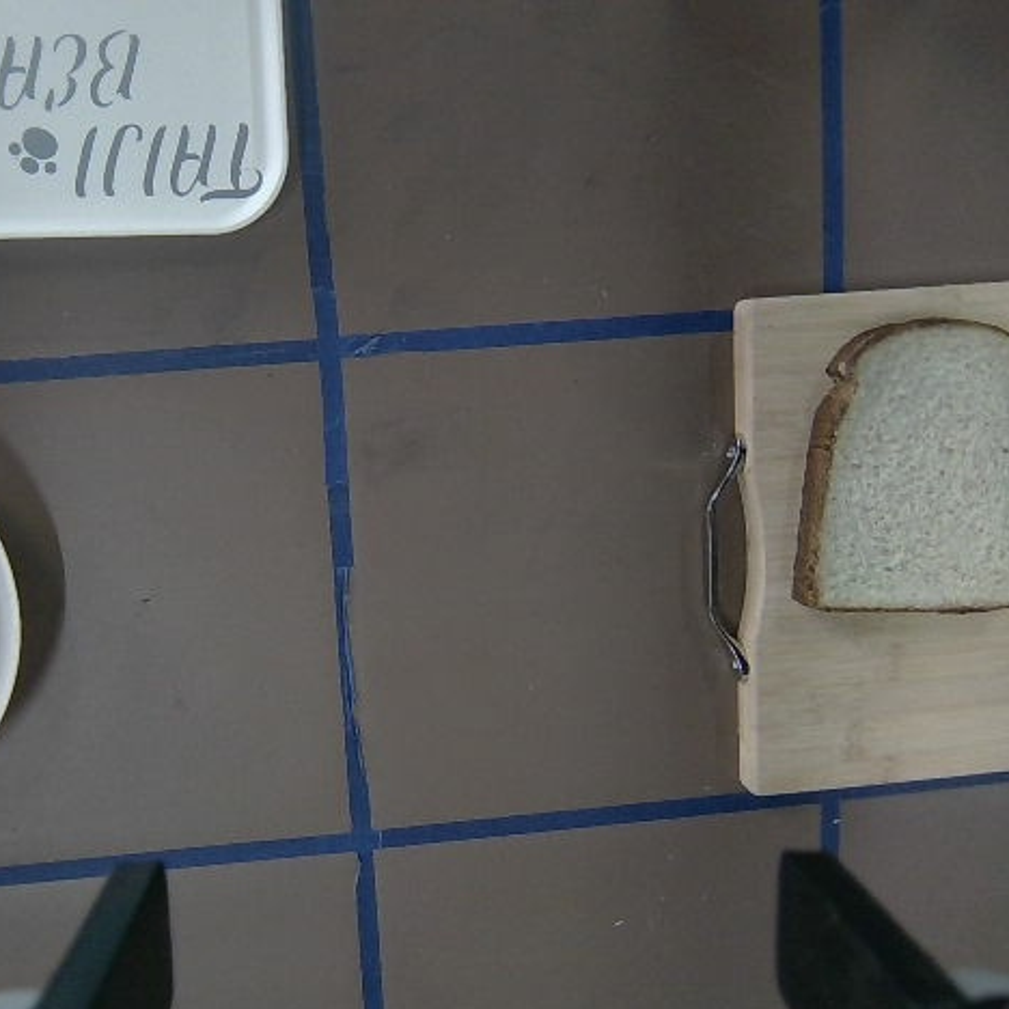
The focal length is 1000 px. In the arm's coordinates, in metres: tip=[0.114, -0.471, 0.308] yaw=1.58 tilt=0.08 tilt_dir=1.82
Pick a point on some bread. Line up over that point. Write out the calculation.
Bread: pixel (921, 462)
Going straight down, the gripper lands at: (369, 580)
Error right in the picture ≈ 0.250 m
Error up in the picture ≈ 0.052 m
Picture right, in the arm's axes = (cos(yaw), sin(yaw)) = (cos(1.58), sin(1.58)) = (-0.009, 1.000)
Picture up, in the arm's axes = (-sin(yaw), cos(yaw)) = (-1.000, -0.009)
Move = error right · picture right + error up · picture up = 0.250 · (-0.009, 1.000) + 0.052 · (-1.000, -0.009) = (-0.054, 0.250) m
New position = tip + move = (0.114, -0.471) + (-0.054, 0.250) = (0.060, -0.221) m
Length of the move = √((-0.054)² + 0.250²) = 0.256 m
Lined up to begin with (within 0.02 m)? 0.256 ≥ 0.02, so no
